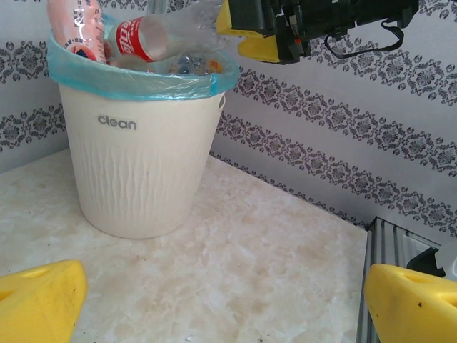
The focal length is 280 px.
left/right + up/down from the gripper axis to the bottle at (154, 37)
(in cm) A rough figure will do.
left: 10 cm, up: 7 cm
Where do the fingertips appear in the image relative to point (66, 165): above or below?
below
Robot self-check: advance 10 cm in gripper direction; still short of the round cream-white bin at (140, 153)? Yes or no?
yes
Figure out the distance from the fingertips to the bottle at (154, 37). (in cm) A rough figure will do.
40 cm
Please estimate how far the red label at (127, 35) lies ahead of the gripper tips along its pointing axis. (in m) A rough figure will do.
0.39 m
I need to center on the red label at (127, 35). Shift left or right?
left
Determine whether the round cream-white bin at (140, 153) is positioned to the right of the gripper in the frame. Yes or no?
no
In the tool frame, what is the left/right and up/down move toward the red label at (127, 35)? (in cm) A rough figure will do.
left: 15 cm, up: 7 cm
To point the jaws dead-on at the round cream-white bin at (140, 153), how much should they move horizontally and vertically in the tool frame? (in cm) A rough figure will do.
left: 12 cm, down: 7 cm
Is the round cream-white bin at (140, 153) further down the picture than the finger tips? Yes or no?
no
